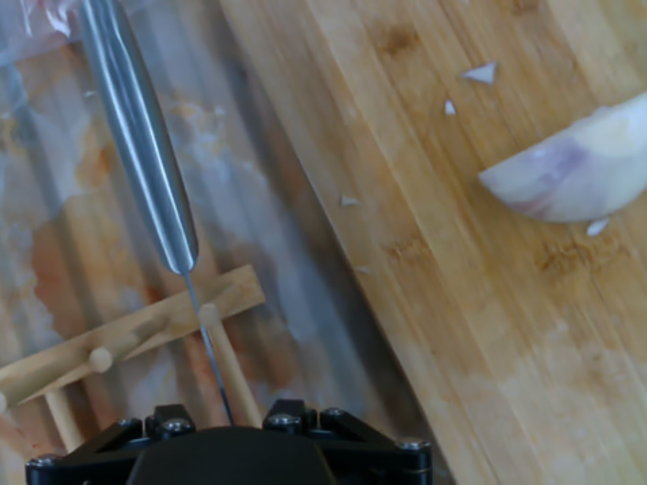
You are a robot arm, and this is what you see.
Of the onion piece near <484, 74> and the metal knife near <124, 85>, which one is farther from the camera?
The onion piece, I'd say.
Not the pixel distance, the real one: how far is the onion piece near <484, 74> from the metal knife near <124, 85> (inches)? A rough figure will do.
It comes to 7 in.
